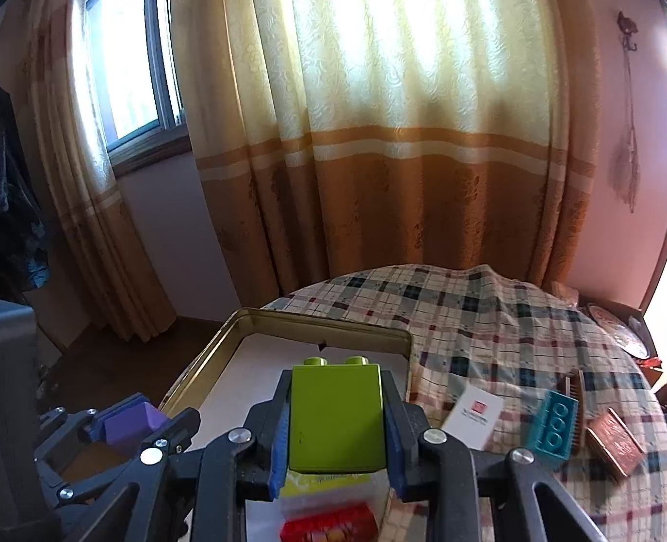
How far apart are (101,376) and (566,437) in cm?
162.4

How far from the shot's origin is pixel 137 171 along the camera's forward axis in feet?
2.962

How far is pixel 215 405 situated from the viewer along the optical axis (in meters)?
0.257

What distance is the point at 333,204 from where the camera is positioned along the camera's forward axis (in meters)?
0.660

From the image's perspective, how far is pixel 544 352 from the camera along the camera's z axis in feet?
0.892

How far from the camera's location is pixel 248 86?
56.6 cm

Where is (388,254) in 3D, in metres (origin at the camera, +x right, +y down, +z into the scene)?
(0.132, -0.040, 0.705)

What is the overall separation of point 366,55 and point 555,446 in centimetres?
68.2

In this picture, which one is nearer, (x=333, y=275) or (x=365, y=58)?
(x=365, y=58)

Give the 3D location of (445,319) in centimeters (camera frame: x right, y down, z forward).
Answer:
(13.8, 5.8, 34.7)

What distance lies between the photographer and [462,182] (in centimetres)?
55.7

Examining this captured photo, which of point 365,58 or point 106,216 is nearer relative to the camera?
point 365,58

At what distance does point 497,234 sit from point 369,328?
1.685 feet

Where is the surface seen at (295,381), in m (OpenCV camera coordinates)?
(-0.013, 0.038, 0.097)

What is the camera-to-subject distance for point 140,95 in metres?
0.817

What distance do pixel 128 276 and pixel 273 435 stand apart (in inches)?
51.08

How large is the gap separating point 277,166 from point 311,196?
0.378ft

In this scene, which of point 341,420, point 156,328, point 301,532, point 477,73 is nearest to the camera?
point 341,420

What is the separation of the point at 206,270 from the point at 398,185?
0.810 meters

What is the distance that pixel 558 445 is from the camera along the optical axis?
0.150m

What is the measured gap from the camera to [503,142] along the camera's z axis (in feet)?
1.760

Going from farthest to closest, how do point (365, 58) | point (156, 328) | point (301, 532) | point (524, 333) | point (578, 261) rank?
point (156, 328) > point (578, 261) > point (365, 58) > point (524, 333) > point (301, 532)

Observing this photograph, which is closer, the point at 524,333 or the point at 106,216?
the point at 524,333
